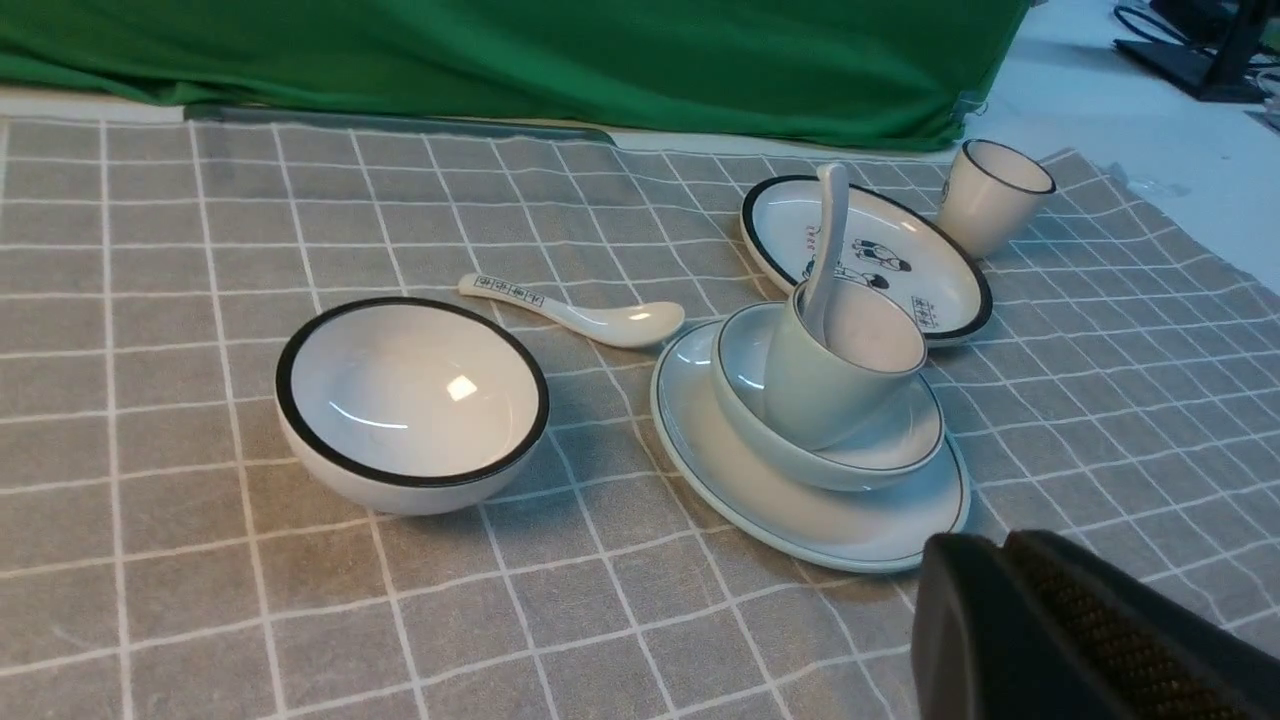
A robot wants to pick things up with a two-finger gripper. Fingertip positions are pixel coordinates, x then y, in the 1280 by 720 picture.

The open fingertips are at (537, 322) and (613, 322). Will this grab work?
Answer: No

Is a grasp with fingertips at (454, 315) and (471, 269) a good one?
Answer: No

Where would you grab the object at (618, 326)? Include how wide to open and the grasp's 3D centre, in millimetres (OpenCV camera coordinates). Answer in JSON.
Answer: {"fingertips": [[577, 358], [586, 294]], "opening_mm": 58, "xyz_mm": [-35, -27, 522]}

